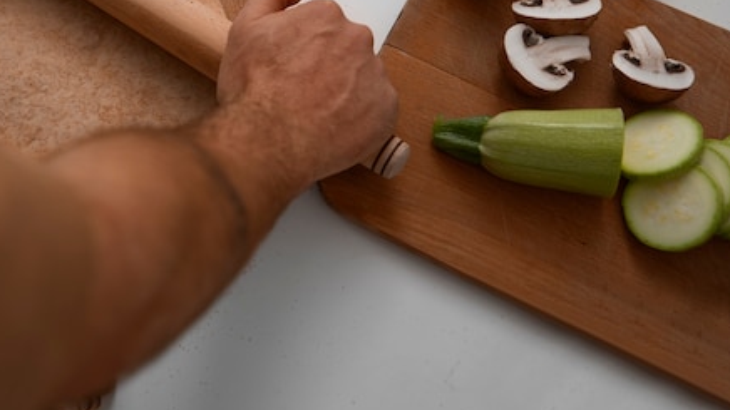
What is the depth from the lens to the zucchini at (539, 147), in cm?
78.4
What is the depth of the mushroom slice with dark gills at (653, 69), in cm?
80.7
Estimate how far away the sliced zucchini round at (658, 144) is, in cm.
78.5
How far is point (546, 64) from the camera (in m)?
0.814
